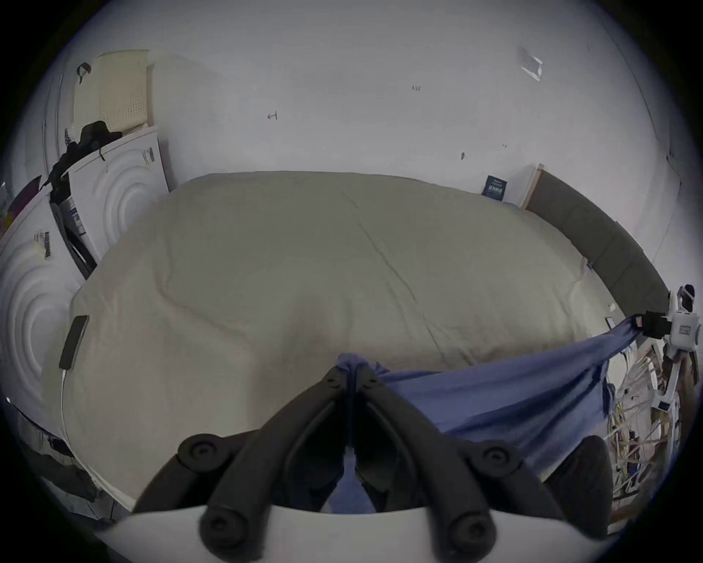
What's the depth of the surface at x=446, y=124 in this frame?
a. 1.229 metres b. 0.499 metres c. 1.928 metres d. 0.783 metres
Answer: d
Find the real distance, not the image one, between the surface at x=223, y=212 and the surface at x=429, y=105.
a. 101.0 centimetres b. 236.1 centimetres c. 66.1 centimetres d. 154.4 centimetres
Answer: a
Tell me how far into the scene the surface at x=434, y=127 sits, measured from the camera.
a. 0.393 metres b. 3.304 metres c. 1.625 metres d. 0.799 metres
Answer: d
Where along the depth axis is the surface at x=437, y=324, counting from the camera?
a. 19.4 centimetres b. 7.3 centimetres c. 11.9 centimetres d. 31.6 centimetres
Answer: d
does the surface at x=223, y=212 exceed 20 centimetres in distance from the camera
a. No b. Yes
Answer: b
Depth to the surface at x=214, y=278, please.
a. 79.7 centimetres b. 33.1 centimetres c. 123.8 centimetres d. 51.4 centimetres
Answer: b
